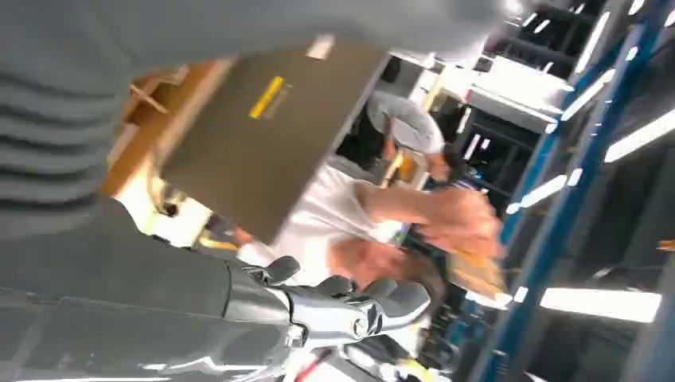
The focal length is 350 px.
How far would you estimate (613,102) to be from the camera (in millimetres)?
3683

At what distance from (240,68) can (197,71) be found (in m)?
0.242

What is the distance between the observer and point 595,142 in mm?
3663

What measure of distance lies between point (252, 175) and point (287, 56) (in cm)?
20.1

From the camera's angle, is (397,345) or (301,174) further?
(397,345)

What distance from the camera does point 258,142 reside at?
18.73 inches

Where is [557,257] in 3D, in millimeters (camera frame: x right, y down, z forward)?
(2275, 664, 3543)

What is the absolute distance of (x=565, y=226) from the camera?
355.9 centimetres

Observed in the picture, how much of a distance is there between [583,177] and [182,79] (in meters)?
4.263

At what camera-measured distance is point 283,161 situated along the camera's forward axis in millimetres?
443

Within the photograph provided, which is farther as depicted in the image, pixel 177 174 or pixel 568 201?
pixel 568 201

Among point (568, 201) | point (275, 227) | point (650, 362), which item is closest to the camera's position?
point (275, 227)

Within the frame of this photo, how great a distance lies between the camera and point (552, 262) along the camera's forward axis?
354.2 centimetres

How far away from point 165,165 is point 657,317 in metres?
2.578

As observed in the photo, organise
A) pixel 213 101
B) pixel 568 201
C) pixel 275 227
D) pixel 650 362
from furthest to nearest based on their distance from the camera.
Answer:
1. pixel 568 201
2. pixel 650 362
3. pixel 213 101
4. pixel 275 227

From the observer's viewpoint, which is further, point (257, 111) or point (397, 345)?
point (397, 345)

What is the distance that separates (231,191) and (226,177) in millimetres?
26

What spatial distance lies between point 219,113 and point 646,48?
4872mm

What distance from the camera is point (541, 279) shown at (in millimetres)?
3542

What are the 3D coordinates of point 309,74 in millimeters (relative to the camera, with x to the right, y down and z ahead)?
(-41, -171, 493)

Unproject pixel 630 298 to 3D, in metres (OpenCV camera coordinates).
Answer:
(1.869, 0.674, 2.178)

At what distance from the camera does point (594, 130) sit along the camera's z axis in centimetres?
367.2

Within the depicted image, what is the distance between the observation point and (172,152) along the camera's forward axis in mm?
537
